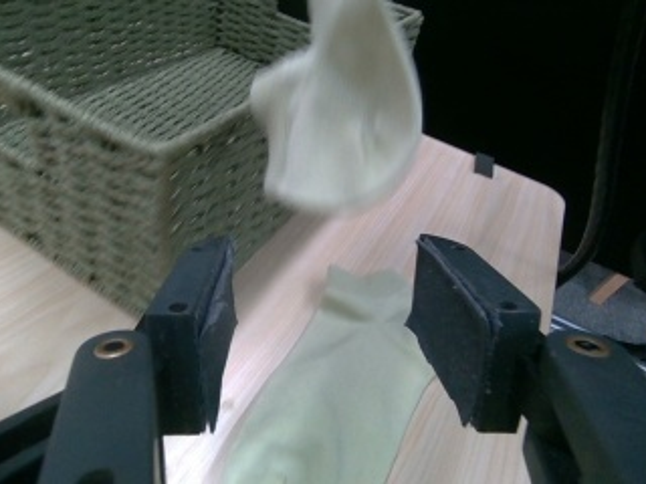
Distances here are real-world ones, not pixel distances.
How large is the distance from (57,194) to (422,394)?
0.747ft

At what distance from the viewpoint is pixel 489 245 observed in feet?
1.249

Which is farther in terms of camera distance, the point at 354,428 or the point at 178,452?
the point at 354,428

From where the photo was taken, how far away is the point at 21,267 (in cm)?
24.8

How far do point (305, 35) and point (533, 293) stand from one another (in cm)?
35.8

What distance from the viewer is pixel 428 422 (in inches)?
9.56

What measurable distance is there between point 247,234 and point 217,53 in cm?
36.9

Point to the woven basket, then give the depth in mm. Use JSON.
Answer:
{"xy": [57, 111], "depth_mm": 179}

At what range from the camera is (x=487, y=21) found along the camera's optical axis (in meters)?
0.869

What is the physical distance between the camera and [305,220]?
0.344 meters

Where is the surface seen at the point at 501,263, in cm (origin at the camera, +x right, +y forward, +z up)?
(14.2, 36.6, -1.7)

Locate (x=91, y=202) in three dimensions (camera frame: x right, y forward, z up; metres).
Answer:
(-0.113, 0.205, 0.019)

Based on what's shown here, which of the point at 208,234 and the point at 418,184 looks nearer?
the point at 208,234

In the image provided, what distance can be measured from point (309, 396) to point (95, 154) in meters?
0.161

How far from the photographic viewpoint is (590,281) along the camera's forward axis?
57.93 inches

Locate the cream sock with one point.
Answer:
(340,111)

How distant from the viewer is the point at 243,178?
0.238 meters

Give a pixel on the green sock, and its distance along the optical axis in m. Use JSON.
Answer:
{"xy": [340, 384], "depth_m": 0.246}

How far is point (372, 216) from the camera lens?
1.212 feet

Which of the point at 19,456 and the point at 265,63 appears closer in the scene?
the point at 19,456
